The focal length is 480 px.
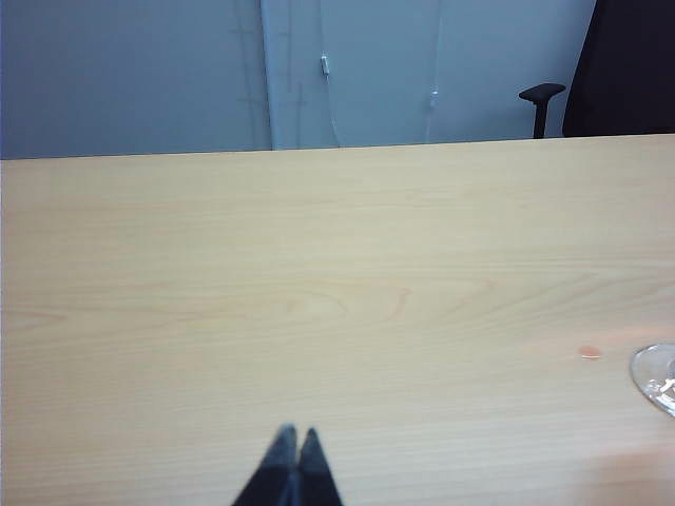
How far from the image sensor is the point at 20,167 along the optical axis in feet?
2.18

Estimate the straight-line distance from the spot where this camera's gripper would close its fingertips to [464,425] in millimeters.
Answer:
213

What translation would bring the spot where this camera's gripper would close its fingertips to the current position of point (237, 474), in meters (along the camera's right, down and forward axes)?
(-0.049, 0.080, 0.162)

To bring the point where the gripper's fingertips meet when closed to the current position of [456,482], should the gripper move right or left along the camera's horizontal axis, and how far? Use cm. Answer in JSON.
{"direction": "right", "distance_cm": 6.7}

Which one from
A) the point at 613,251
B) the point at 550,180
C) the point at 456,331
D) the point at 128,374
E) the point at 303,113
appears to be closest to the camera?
the point at 128,374

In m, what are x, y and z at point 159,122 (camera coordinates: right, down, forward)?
(-0.632, -0.445, 1.628)

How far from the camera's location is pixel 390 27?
1790mm

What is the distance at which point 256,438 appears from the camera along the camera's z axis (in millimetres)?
277

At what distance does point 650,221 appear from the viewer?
20.12 inches

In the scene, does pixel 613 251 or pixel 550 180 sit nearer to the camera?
pixel 613 251

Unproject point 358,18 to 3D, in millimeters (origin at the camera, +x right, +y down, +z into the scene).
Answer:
(43, -864, 1760)

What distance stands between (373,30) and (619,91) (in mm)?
896

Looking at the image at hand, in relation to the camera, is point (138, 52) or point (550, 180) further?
point (138, 52)

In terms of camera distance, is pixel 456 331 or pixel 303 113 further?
pixel 303 113

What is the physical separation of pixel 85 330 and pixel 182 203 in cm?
22.6

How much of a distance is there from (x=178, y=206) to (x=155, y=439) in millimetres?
331

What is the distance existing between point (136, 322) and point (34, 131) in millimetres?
1577

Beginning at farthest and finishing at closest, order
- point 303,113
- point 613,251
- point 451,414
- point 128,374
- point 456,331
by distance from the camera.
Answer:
point 303,113 > point 613,251 > point 456,331 > point 128,374 > point 451,414

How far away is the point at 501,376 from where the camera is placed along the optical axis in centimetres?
31.6

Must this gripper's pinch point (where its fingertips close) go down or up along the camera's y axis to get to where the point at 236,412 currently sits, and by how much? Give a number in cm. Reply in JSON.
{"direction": "down", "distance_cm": 5.9}

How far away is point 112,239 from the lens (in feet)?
1.58

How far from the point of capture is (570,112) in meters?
1.91

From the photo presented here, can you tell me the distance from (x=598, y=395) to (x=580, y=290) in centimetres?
12.1

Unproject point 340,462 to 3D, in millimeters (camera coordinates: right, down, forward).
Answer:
(-3, 114, 262)

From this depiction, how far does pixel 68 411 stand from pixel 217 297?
134 millimetres

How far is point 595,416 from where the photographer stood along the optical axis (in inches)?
11.33

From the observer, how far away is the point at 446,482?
252 mm
